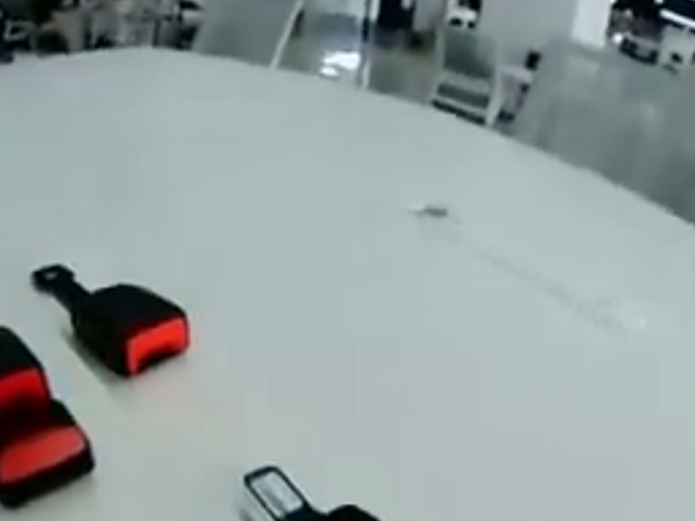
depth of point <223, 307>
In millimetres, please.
391
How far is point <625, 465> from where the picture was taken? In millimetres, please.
320
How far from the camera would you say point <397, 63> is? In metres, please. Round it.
5.08
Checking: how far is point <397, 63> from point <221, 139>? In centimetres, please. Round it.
465
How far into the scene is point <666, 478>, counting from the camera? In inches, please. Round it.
12
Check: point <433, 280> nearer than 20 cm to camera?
no
